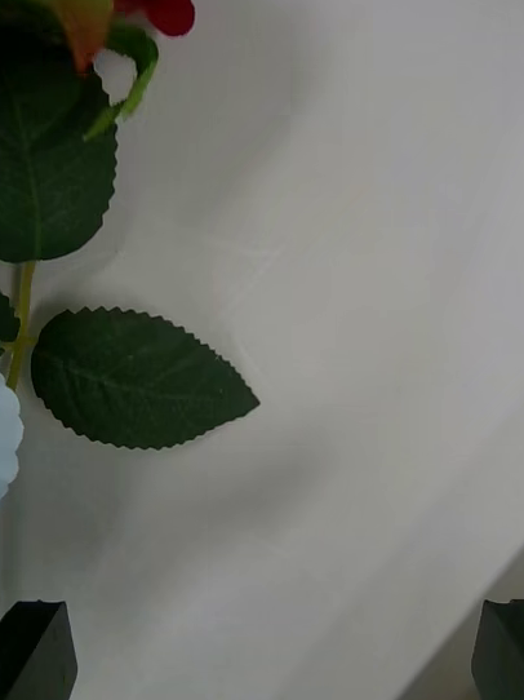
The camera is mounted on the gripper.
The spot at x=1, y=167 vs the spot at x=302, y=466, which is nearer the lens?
the spot at x=1, y=167

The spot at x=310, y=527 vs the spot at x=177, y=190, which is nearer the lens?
the spot at x=177, y=190

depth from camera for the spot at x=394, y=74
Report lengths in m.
around 0.130 m

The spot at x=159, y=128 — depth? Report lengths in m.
around 0.119 m

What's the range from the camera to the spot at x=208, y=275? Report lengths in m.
around 0.129 m

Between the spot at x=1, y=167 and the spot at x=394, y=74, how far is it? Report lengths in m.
around 0.096 m

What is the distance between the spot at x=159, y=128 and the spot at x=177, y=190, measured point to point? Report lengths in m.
around 0.014 m

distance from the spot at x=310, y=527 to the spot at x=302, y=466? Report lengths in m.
around 0.021 m

